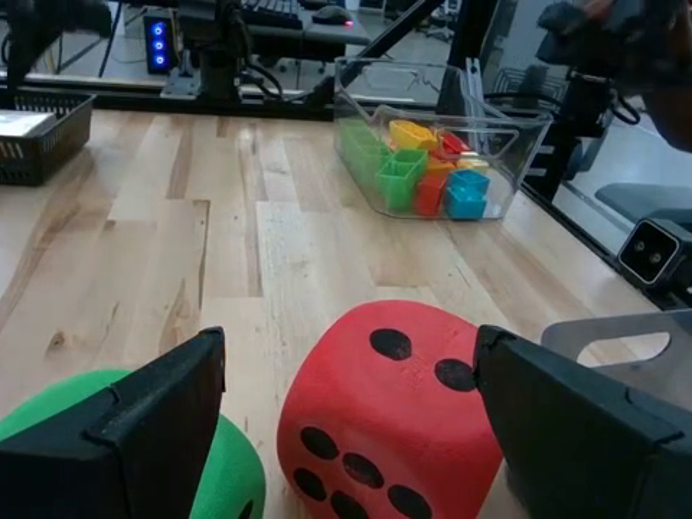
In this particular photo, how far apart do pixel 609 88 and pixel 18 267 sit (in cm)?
86.3

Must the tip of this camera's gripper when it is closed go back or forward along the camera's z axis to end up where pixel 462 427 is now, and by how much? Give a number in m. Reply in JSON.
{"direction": "forward", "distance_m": 0.051}

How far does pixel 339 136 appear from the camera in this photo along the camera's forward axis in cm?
59.5

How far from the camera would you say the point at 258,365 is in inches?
10.94

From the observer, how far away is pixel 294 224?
43.3 cm

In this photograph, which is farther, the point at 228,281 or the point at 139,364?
the point at 228,281

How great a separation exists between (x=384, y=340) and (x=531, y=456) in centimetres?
10.6

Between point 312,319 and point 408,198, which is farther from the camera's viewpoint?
point 408,198

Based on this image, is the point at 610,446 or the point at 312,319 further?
the point at 312,319

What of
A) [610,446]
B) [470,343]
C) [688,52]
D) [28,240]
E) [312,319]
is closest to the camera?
[610,446]

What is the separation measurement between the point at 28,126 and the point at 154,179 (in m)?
0.140

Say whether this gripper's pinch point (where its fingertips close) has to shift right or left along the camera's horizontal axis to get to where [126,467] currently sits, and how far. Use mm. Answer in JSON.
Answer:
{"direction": "left", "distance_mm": 30}

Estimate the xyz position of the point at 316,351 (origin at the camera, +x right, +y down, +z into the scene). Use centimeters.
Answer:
(-1.2, 3.7, 18.7)

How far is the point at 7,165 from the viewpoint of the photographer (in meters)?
0.409

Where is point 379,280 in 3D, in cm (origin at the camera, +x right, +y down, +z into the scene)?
(2.6, 1.7, 37.4)

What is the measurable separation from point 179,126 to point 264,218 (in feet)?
0.908

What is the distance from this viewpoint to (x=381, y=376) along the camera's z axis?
0.174 metres

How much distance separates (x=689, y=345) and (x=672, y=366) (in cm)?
1.4

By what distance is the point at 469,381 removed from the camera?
179 mm

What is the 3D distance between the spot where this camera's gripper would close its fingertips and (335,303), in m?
0.231

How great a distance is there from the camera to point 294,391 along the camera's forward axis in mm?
178

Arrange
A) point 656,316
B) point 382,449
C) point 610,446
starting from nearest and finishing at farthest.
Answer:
point 610,446, point 382,449, point 656,316

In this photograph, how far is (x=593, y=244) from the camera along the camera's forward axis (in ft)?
1.569

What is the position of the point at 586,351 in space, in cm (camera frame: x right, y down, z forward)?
(16.5, 6.3, 33.3)

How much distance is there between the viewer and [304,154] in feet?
1.924

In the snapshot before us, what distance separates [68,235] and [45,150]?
11.8 cm

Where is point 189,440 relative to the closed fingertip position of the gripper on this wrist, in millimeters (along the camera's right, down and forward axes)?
(-30, 12, -29)
